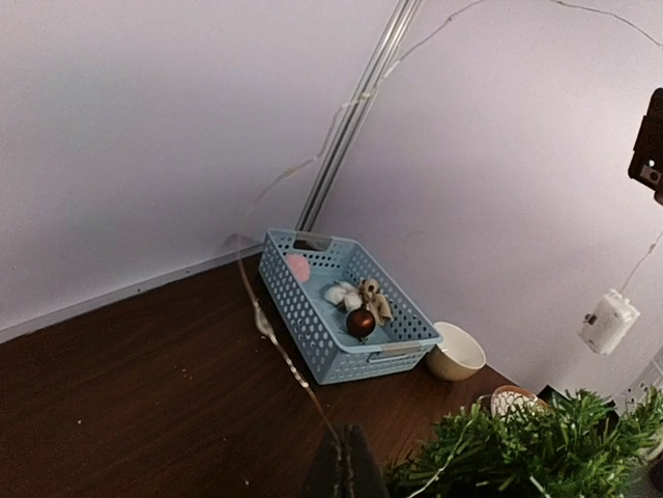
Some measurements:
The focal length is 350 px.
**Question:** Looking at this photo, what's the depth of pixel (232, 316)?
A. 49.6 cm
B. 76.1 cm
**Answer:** A

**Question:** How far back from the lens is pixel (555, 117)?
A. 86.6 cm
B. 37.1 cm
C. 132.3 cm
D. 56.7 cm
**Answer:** D

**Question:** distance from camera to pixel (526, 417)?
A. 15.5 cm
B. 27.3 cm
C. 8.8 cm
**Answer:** A

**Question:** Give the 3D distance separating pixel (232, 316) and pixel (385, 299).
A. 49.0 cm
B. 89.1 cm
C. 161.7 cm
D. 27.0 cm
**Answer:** D

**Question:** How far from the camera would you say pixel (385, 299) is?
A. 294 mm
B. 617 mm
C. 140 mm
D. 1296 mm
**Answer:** B

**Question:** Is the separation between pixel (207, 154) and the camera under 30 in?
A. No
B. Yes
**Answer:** B

